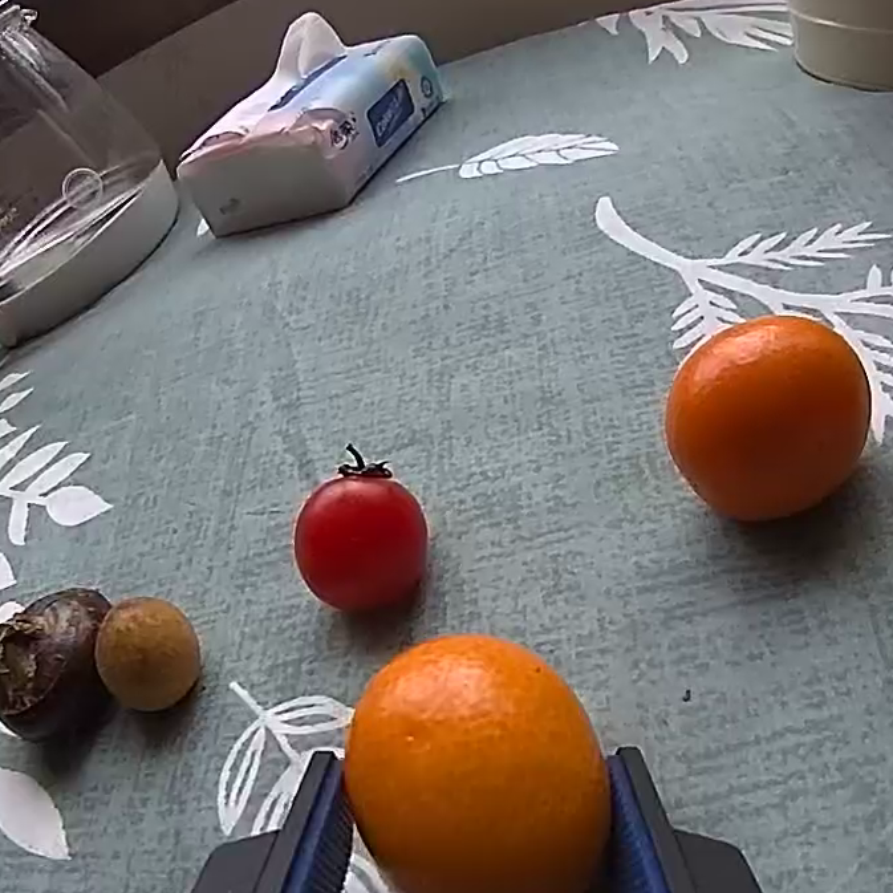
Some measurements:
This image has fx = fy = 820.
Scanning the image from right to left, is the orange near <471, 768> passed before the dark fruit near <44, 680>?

yes

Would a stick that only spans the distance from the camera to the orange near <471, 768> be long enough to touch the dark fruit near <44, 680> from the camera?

no

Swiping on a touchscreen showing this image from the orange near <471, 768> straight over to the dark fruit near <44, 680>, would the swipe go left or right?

left

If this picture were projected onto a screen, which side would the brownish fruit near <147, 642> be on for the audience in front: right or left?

left

